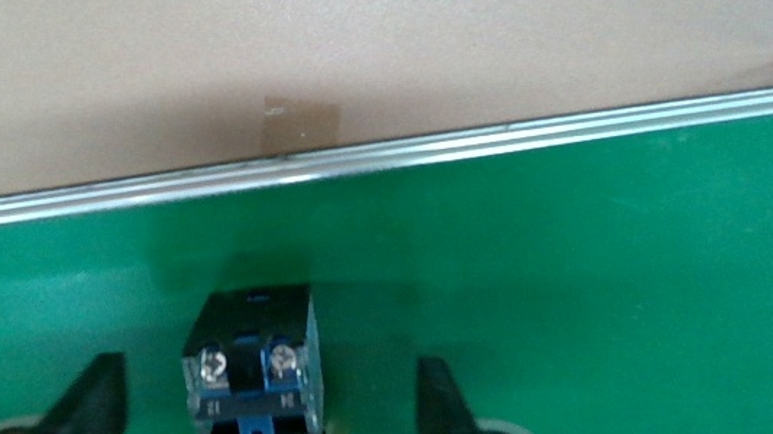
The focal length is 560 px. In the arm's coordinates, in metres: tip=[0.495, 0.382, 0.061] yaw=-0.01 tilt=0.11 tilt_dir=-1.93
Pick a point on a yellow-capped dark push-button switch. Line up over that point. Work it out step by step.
Yellow-capped dark push-button switch: pixel (252, 388)
Going straight down, the gripper lands at: (276, 377)
Error right in the image ≈ -0.002 m
Error up in the image ≈ 0.018 m
Image right, in the arm's axes = (cos(yaw), sin(yaw)) = (cos(-0.01), sin(-0.01)) = (1.000, -0.010)
Image up, in the arm's axes = (-sin(yaw), cos(yaw)) = (0.010, 1.000)
Move = error right × image right + error up × image up = -0.002 × (1.000, -0.010) + 0.018 × (0.010, 1.000) = (-0.002, 0.018) m
Goal = tip + move = (0.495, 0.382) + (-0.002, 0.018) = (0.493, 0.400) m
Distance to move = √((-0.002)² + 0.018²) = 0.018 m
Lined up to begin with (within 0.02 m)? 0.018 < 0.02, so yes
